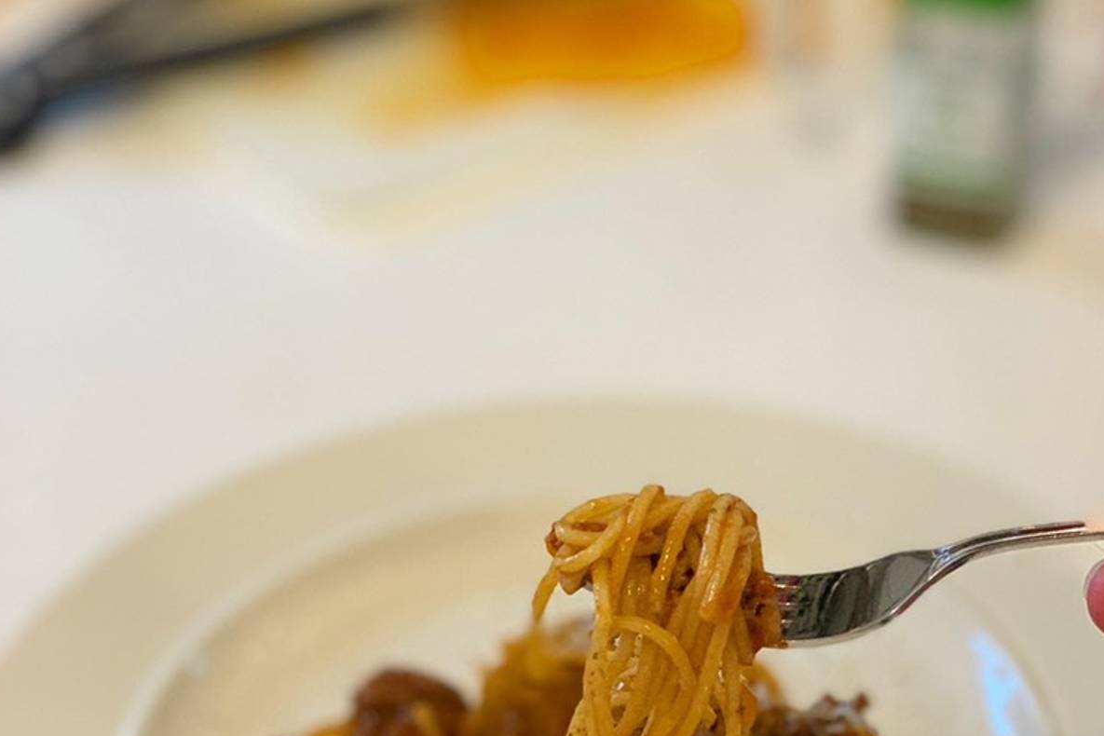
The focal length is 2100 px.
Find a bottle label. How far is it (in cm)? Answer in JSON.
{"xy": [962, 101], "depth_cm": 70.6}
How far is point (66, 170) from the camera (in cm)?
83.4
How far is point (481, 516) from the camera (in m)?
0.62
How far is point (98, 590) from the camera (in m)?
0.59
